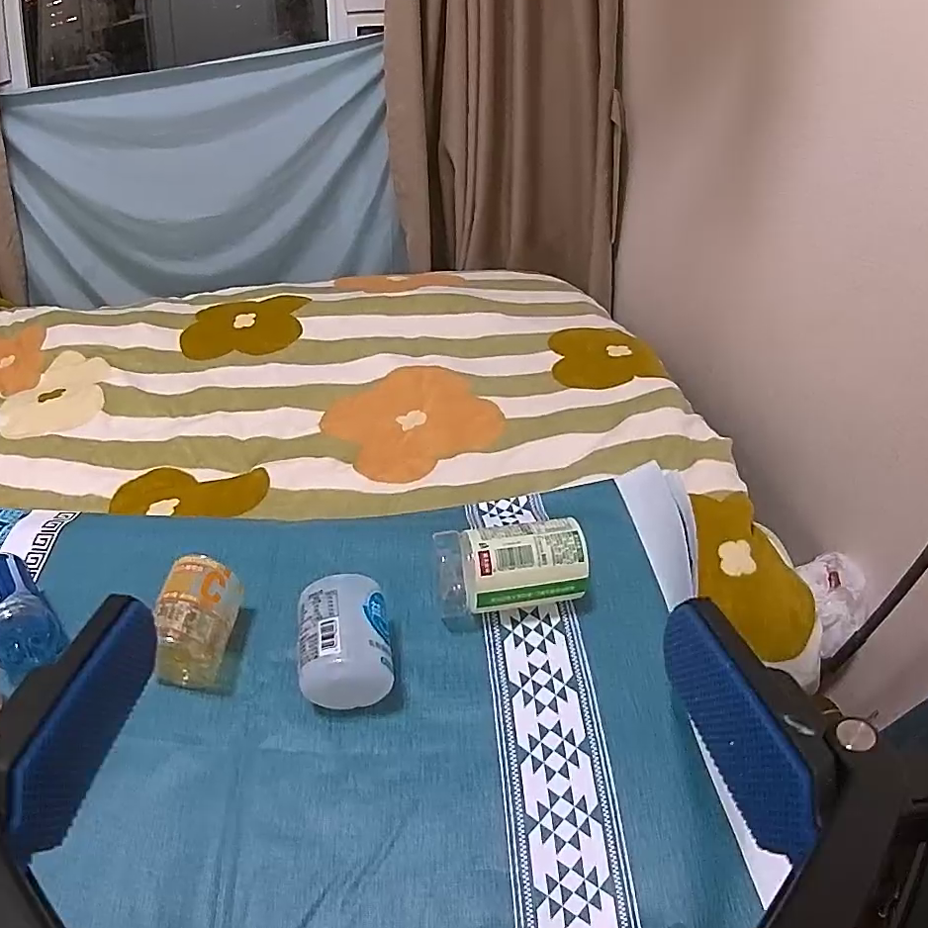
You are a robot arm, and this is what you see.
1. Hey, how wide's the pale blue-white cup (m)? Number only.
0.060
2. Identify the one closer to the camera: the pale blue-white cup or the striped flower blanket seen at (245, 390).
pale blue-white cup
3. What distance is the green label from the camera at (m)? Number only.
0.410
